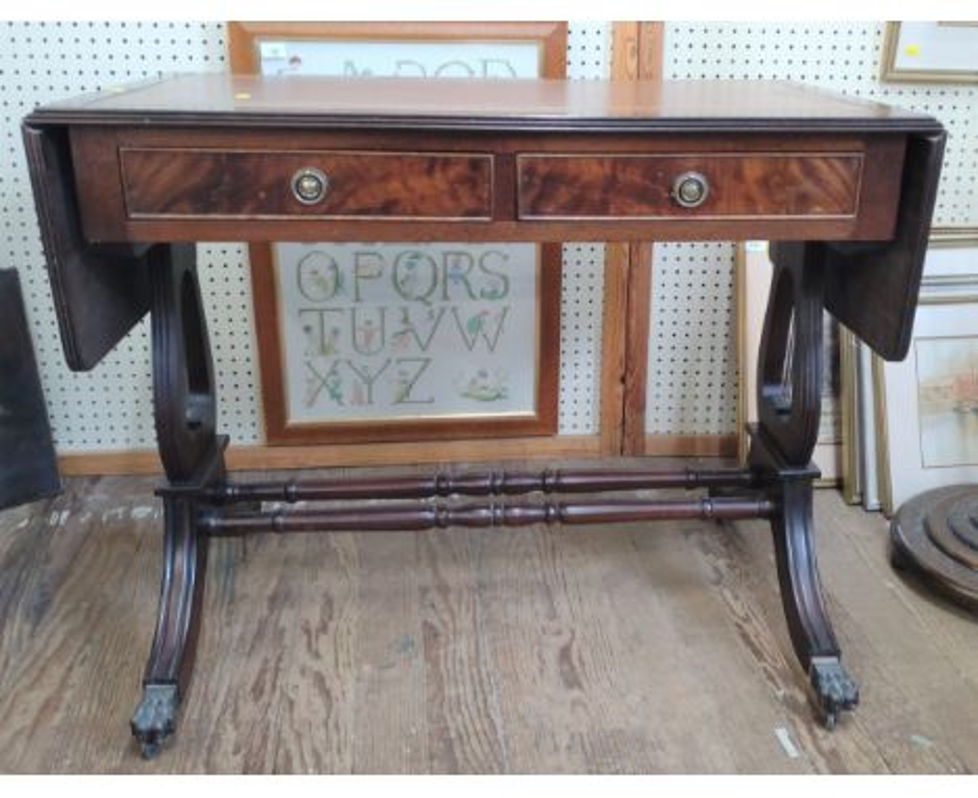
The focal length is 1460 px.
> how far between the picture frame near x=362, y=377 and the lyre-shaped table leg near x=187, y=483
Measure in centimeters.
It comes to 46.3 centimeters.
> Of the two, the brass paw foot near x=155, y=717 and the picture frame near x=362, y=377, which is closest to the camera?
The closer one is the brass paw foot.
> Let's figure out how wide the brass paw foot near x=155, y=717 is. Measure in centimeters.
4.2 centimeters, roughly.
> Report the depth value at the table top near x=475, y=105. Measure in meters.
Estimated at 1.463 meters.
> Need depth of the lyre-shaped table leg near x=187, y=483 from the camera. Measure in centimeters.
I'd say 163.3 centimeters.
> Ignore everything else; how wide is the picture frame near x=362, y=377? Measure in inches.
Close to 16.4 inches.
